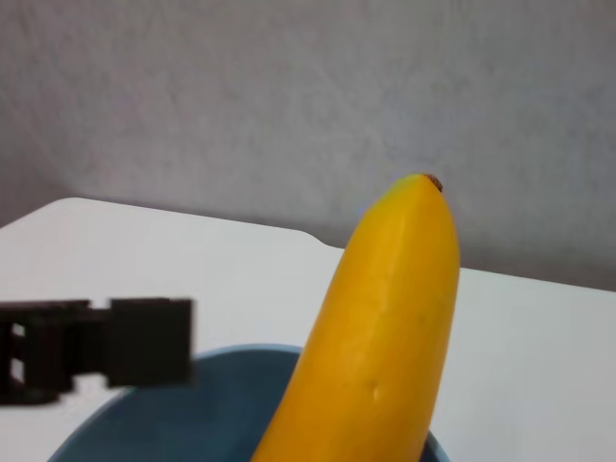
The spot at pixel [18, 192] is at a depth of 88.1 cm.
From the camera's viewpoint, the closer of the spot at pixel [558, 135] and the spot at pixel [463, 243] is the spot at pixel [558, 135].
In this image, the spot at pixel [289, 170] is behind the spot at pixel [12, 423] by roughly 22.5 cm.
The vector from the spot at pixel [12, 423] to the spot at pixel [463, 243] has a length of 42.5 cm.
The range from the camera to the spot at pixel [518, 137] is 51.8 cm.
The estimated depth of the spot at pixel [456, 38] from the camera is 50.0 cm.
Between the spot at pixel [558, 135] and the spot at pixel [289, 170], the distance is 27.7 cm.
